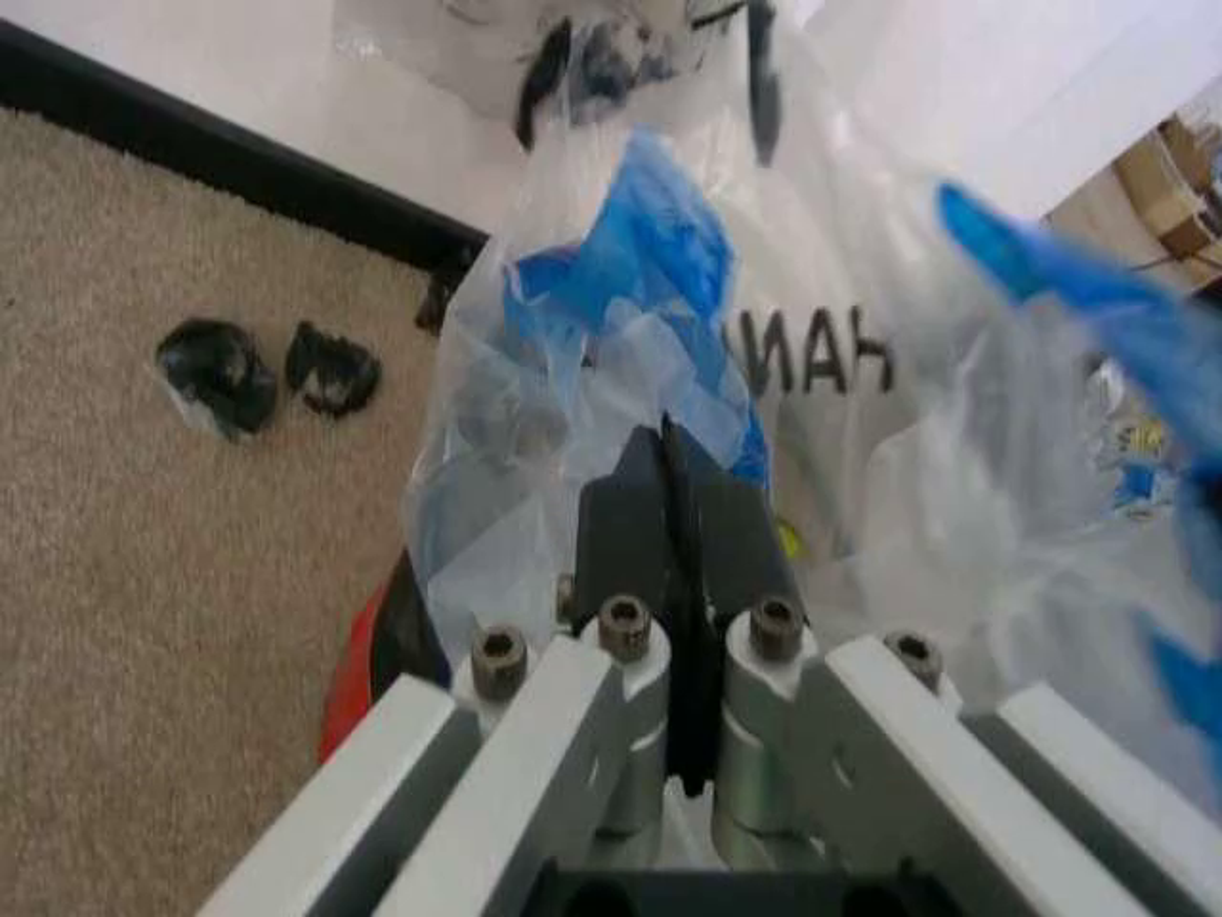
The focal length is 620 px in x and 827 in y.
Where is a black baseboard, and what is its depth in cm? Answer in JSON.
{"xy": [48, 81], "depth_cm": 39.5}
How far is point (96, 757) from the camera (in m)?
0.33
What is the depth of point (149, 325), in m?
0.41
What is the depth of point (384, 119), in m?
0.45
